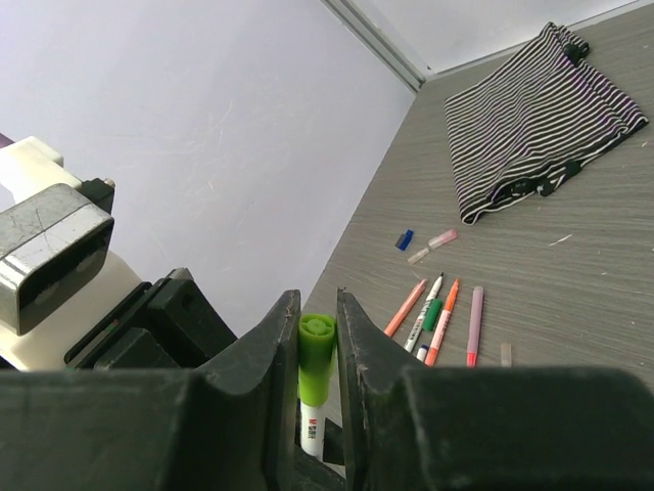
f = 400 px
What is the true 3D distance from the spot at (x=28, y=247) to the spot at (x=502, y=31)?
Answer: Around 753 millimeters
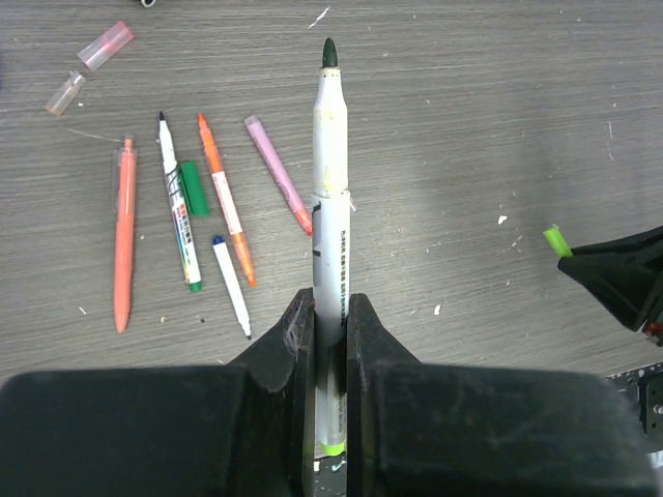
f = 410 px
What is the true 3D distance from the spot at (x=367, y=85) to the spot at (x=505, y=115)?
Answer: Around 137 millimeters
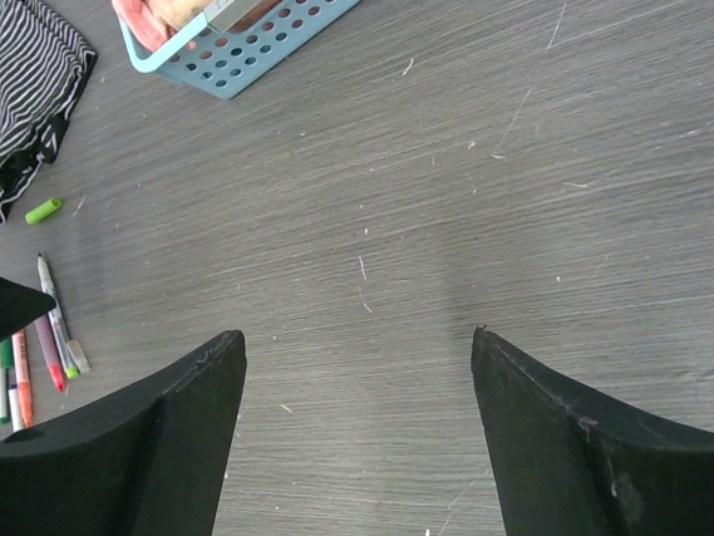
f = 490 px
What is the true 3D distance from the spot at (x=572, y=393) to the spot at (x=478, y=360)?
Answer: Around 48 millimeters
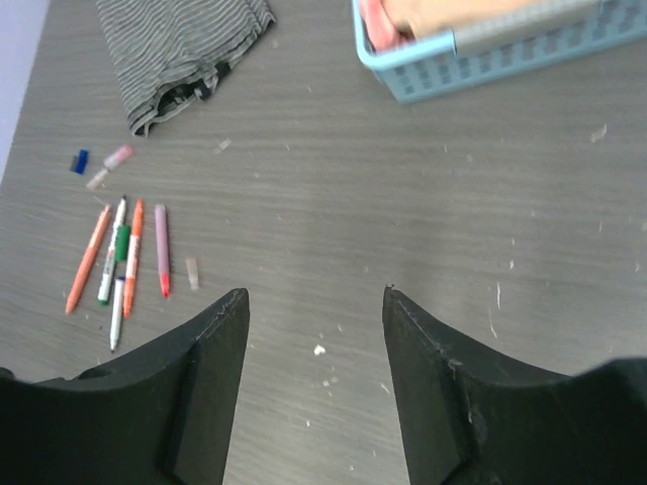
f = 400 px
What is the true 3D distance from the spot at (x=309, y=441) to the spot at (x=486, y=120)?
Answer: Around 304 millimeters
